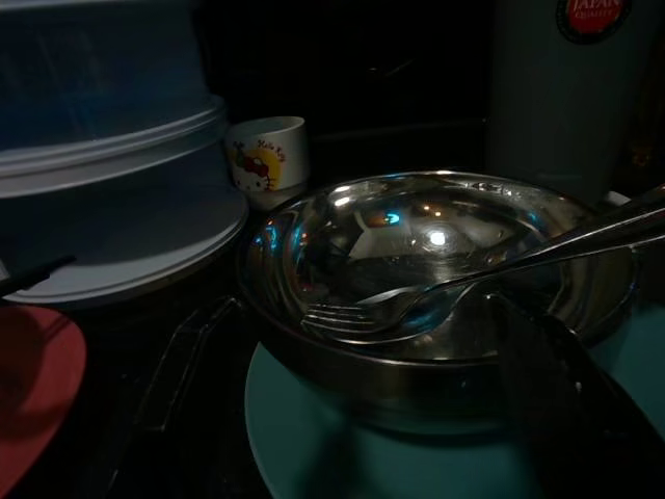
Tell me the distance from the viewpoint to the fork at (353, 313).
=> 19.5 centimetres
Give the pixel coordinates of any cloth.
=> not in frame
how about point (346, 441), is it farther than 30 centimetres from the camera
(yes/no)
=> no
